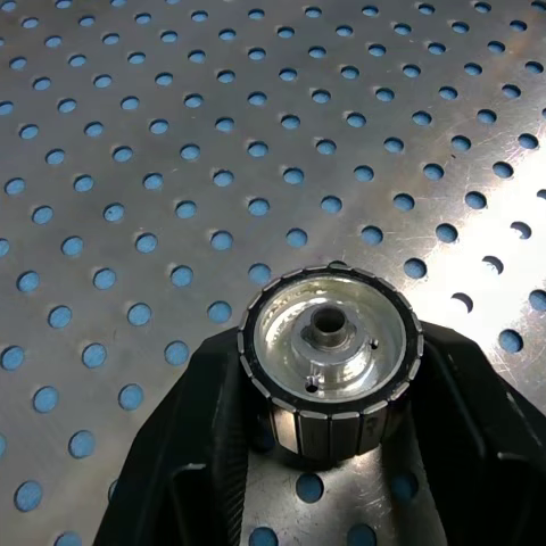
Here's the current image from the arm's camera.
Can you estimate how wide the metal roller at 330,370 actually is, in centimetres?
The span of the metal roller at 330,370 from edge to edge is 3.6 centimetres.
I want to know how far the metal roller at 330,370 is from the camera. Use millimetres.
The estimated depth of the metal roller at 330,370 from the camera is 88 millimetres.
